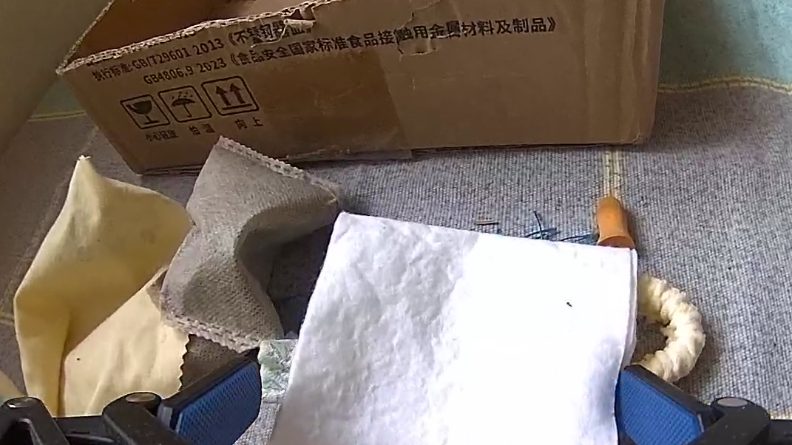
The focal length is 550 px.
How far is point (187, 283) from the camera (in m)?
0.171
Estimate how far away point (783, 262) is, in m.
0.171
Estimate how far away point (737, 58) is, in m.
0.233
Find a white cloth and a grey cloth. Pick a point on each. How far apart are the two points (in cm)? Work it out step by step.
White cloth: at (456, 364), depth ≈ 15.4 cm
Grey cloth: at (251, 203), depth ≈ 18.2 cm
Difference in the image plane ≈ 8.4 cm
Depth difference = 18.2 - 15.4 = 2.8 cm
Total distance = sqrt(difference in the image plane^2 + depth difference^2) = sqrt(8.4^2 + 2.8^2) = 8.9 cm
